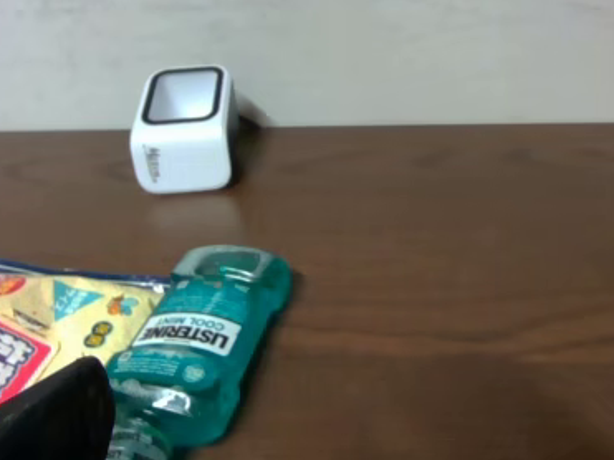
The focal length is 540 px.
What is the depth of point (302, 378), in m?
0.311
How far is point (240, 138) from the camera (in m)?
0.610
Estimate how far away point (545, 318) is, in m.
0.341
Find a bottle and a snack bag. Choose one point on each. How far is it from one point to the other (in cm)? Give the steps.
Bottle: at (176, 376), depth: about 26.2 cm
Snack bag: at (32, 323), depth: about 29.9 cm
Gap across the image: about 9.6 cm
Depth gap = 29.9 - 26.2 = 3.7 cm
Total distance = sqrt(gap across the image^2 + depth gap^2) = sqrt(9.6^2 + 3.7^2) = 10.3 cm
